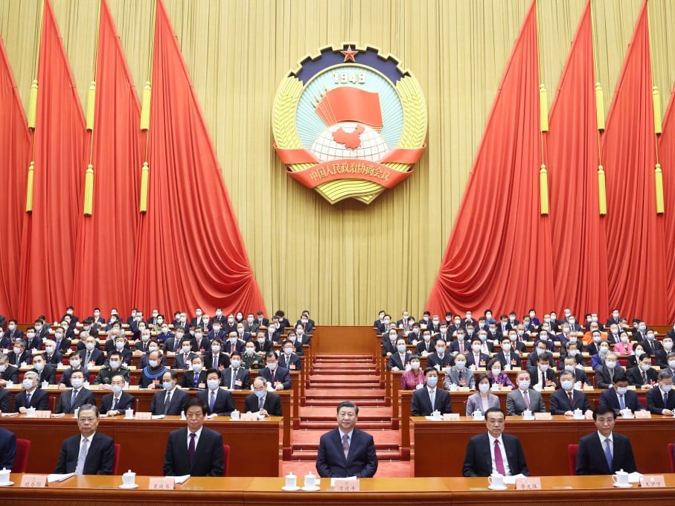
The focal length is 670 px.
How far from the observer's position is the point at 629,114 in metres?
14.0

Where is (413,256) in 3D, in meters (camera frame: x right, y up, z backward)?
(1.64, -0.07, -14.40)

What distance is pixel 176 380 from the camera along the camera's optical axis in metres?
6.90

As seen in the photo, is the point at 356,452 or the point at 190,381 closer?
the point at 356,452

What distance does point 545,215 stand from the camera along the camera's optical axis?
1372 centimetres

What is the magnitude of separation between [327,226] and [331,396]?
604cm

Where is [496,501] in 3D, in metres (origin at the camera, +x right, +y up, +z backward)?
(0.77, -1.21, -3.25)

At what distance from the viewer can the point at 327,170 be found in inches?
549

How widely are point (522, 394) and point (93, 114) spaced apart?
11.1 meters

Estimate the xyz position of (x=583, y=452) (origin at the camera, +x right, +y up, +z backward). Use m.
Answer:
(1.64, -1.33, -4.46)

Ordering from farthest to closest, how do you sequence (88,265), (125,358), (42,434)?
(88,265) → (125,358) → (42,434)

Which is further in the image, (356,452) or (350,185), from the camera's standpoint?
(350,185)

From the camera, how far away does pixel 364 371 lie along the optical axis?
10.9 m

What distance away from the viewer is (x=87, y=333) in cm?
941

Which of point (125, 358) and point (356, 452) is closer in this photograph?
point (356, 452)

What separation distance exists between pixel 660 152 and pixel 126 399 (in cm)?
1217

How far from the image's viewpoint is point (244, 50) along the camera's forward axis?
14557mm

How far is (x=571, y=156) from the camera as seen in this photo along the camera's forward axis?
13.9 metres

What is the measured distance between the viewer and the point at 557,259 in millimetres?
13744

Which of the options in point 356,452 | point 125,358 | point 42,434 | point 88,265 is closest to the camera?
point 356,452

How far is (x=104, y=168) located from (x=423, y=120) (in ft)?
22.1

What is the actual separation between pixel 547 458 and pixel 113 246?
10.6m

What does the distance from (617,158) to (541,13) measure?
3.59m
